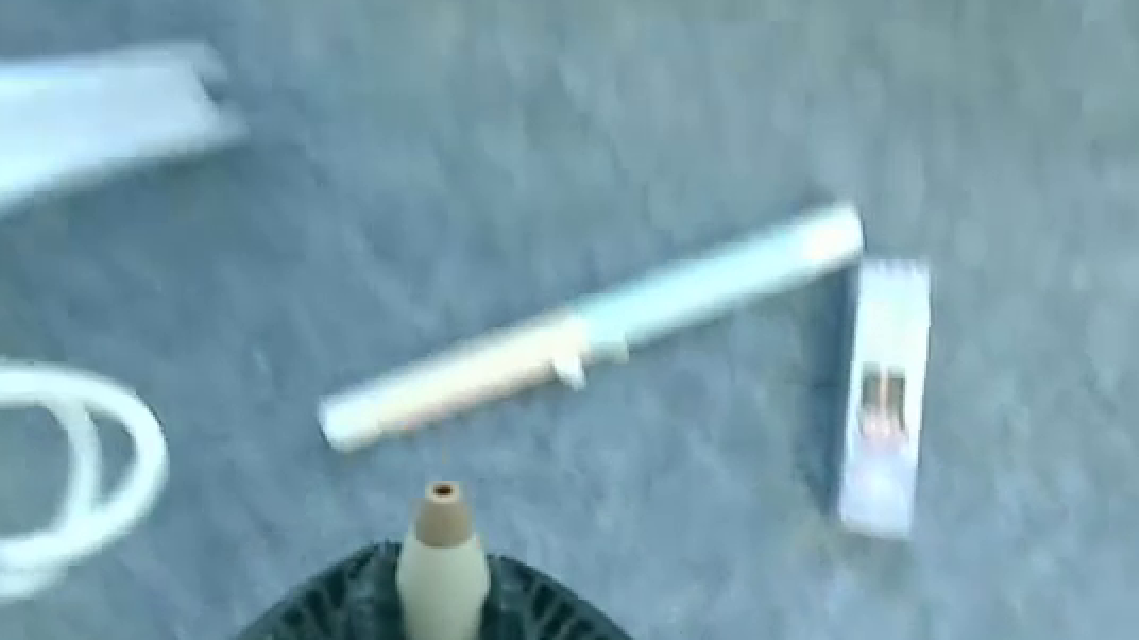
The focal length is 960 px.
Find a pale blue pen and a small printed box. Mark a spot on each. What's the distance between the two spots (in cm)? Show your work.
Pale blue pen: pixel (681, 294), depth ≈ 23.7 cm
Small printed box: pixel (889, 362), depth ≈ 22.2 cm
Offset in the image plane ≈ 4.9 cm
Depth offset = 23.7 - 22.2 = 1.5 cm
Straight-line distance = sqrt(offset in the image plane^2 + depth offset^2) = sqrt(4.9^2 + 1.5^2) = 5.1 cm
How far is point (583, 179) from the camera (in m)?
0.250
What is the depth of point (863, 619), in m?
0.234
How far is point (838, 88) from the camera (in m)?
0.242
